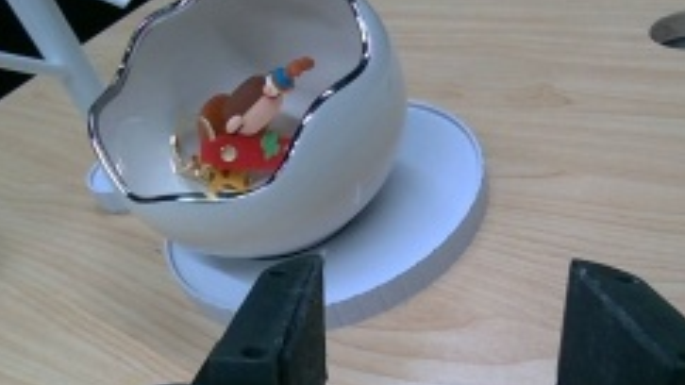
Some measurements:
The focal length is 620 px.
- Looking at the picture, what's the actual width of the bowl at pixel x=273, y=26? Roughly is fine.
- About 126 mm, judging by the image.
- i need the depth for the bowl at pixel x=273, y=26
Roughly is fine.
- The depth is 290 mm.
